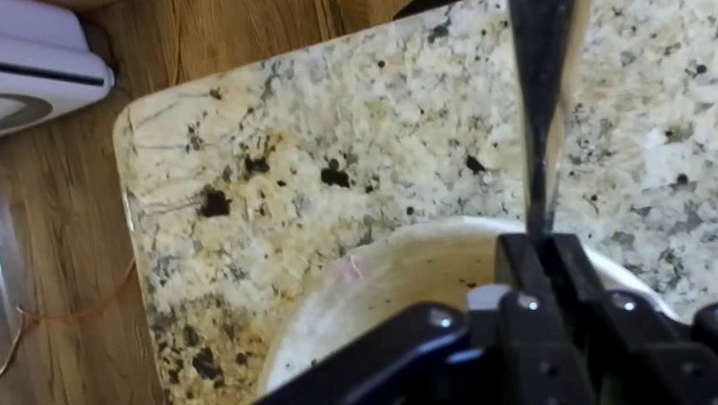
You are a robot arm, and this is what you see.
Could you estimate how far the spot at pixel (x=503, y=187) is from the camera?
Approx. 307 mm
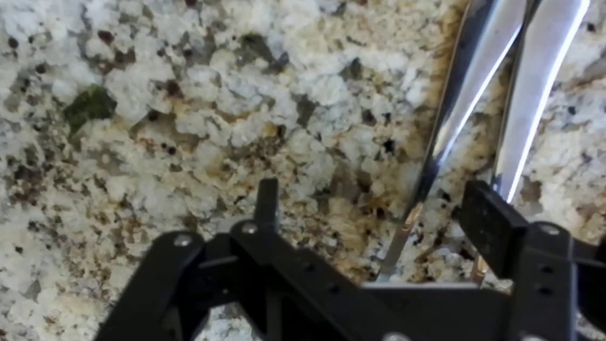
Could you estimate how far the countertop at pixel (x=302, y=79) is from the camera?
Approx. 162 mm
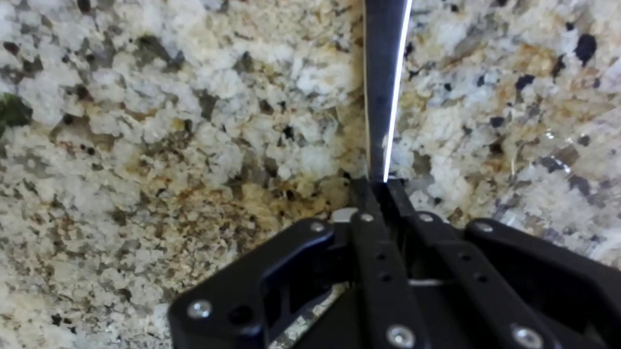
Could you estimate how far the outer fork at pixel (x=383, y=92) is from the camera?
Approx. 153 mm
